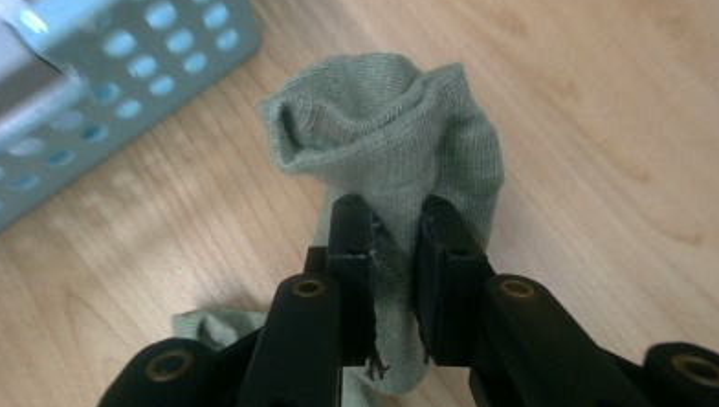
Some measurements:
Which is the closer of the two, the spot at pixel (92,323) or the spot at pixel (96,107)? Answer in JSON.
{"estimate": "spot at pixel (96,107)"}
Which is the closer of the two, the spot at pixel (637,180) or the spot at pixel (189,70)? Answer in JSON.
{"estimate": "spot at pixel (189,70)"}
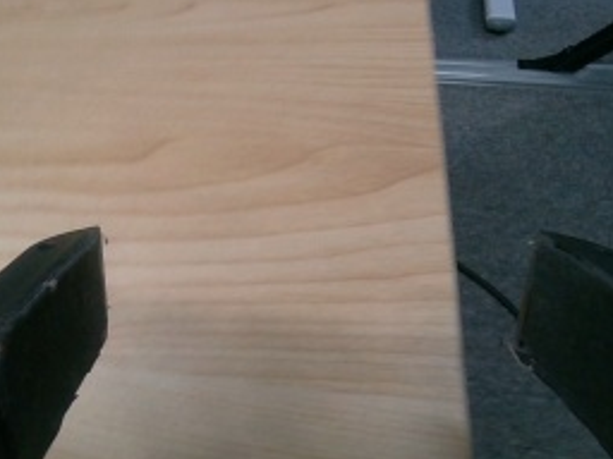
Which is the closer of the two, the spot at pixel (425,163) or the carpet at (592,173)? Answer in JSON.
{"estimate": "spot at pixel (425,163)"}
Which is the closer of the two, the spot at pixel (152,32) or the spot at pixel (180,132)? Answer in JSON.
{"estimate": "spot at pixel (180,132)"}
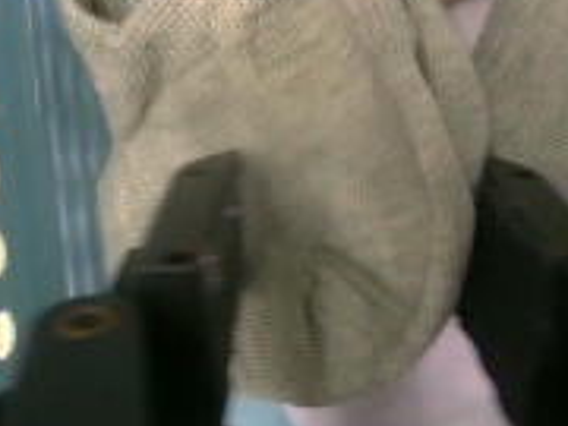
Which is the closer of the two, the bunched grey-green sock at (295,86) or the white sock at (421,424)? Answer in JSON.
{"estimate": "bunched grey-green sock"}
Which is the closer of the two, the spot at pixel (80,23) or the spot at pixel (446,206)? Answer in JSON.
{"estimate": "spot at pixel (446,206)"}
